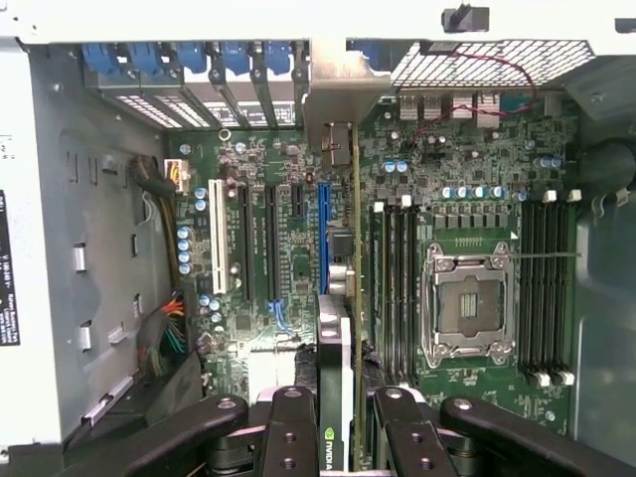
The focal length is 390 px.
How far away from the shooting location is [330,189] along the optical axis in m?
0.30

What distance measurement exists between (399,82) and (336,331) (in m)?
0.19

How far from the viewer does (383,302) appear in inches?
12.25

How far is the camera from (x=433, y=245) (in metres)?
0.31

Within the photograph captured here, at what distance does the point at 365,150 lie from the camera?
1.002 ft

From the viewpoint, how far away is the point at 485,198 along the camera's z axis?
1.024 ft

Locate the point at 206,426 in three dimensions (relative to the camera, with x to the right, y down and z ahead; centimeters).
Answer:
(-2.5, 4.2, 8.8)

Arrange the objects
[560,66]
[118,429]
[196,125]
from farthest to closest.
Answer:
[196,125] → [560,66] → [118,429]

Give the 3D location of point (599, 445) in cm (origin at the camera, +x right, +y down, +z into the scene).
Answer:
(22.0, 15.8, 30.1)

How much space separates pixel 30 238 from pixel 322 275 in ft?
0.64

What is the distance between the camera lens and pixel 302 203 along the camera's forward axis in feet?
1.00

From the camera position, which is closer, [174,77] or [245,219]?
[174,77]

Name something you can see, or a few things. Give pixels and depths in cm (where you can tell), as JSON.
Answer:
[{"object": "open processor socket", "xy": [466, 303], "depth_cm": 31.7}, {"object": "gpu", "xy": [341, 328]}]

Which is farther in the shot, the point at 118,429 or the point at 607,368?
the point at 607,368

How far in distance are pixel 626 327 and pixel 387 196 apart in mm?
193

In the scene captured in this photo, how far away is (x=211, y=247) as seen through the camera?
0.31 meters

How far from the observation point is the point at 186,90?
7.91 inches

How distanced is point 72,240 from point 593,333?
36.2 centimetres
